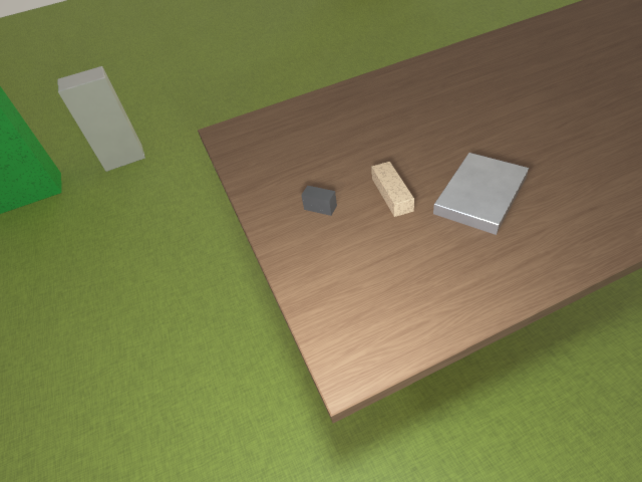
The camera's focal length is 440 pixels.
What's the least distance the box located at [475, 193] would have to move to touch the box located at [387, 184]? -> 3.7 cm
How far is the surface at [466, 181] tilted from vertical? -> 90 degrees
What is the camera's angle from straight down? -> 43 degrees
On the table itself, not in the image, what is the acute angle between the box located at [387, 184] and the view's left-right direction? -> 74 degrees
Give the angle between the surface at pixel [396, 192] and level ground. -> 0 degrees
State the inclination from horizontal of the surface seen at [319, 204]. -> 89 degrees
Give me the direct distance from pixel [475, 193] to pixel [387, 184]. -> 16.7 cm
